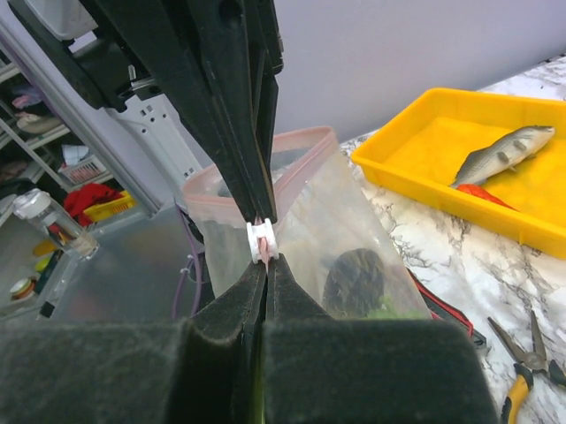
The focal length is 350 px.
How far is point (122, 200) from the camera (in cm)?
196.0
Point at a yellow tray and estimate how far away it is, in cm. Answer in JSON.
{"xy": [413, 158], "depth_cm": 65.6}
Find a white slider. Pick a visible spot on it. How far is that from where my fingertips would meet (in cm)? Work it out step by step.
Where the fingertips would meet: at (271, 259), depth ≈ 14.9 cm
White slider: at (258, 231), depth ≈ 14.0 cm
Forward = object depth - fingertip depth = 14.0 - 14.9 = -0.9 cm
Right of the fingertips ≈ -0.5 cm
Down from the fingertips ≈ -1.2 cm
Straight-line distance = √(forward² + right² + down²) = √((-0.9)² + (-0.5)² + (-1.2)²) = 1.6 cm
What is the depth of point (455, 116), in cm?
68.1
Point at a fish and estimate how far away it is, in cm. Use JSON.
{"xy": [517, 146], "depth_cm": 52.3}
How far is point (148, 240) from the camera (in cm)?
82.3
